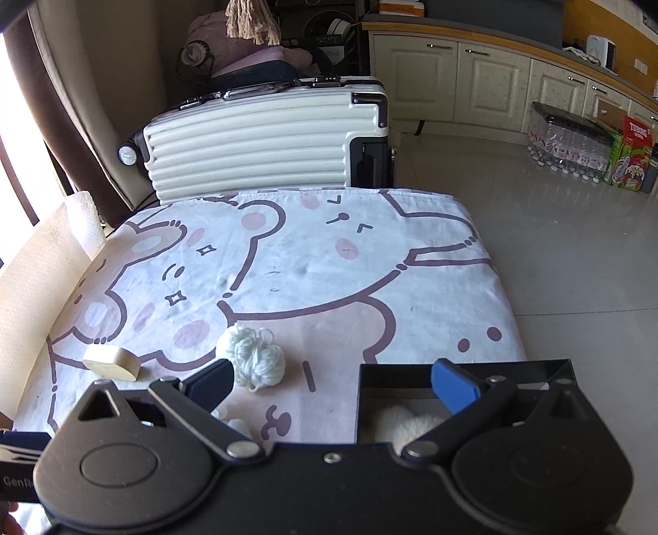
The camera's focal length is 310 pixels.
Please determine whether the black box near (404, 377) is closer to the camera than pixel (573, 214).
Yes.

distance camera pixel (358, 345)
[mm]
317 mm.

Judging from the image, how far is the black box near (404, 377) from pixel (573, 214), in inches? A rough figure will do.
38 in.

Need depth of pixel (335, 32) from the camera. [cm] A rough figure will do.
83 cm.

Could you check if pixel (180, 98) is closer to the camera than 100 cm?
Yes.

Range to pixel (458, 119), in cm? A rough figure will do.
113 cm.

